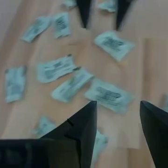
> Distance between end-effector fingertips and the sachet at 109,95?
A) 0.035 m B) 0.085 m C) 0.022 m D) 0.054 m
B) 0.085 m
